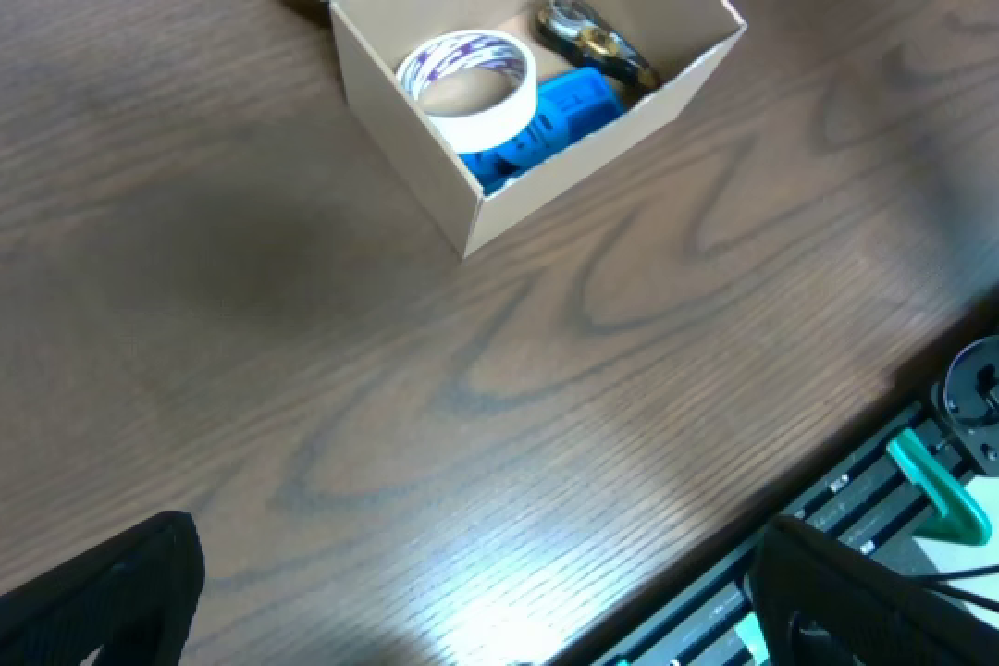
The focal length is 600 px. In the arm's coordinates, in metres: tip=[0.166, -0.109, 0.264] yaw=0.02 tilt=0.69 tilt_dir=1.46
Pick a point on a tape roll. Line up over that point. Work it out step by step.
Tape roll: at (465, 49)
Spot straight below the gripper: (421, 490)
Offset right in the picture ~ 0.019 m
Offset up in the picture ~ 0.291 m
Picture right, in the arm's axes = (cos(yaw), sin(yaw)) = (cos(0.02), sin(0.02)) = (1.000, 0.020)
Picture up, in the arm's axes = (-sin(yaw), cos(yaw)) = (-0.020, 1.000)
Move = offset right * picture right + offset up * picture up = 0.019 * (1.000, 0.020) + 0.291 * (-0.020, 1.000) = (0.013, 0.291) m
Target = tip + move = (0.166, -0.109) + (0.013, 0.291) = (0.179, 0.182) m
Length of the move = sqrt(0.013**2 + 0.291**2) = 0.291 m
Lined up before the move (within 0.02 m)? 0.291 >= 0.02, so no
